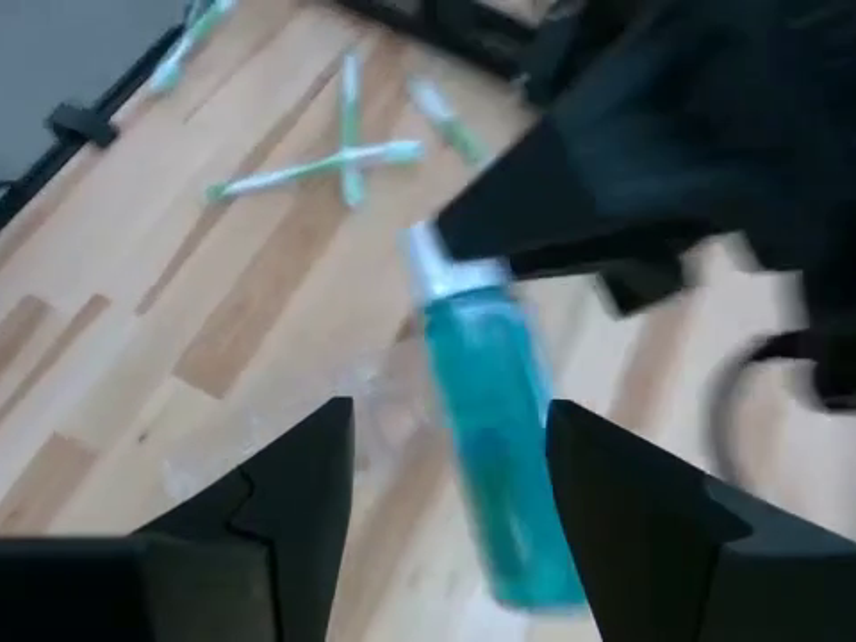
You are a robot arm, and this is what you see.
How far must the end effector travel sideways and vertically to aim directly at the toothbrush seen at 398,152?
I'd say 0.4 in to the left and 0.7 in up.
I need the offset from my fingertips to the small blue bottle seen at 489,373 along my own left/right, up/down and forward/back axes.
0.4 in to the right, 0.1 in up and 0.6 in forward, gripper frame.
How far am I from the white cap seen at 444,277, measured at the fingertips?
Looks like 1.4 in.
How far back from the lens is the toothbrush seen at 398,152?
It's 20.3 in away.
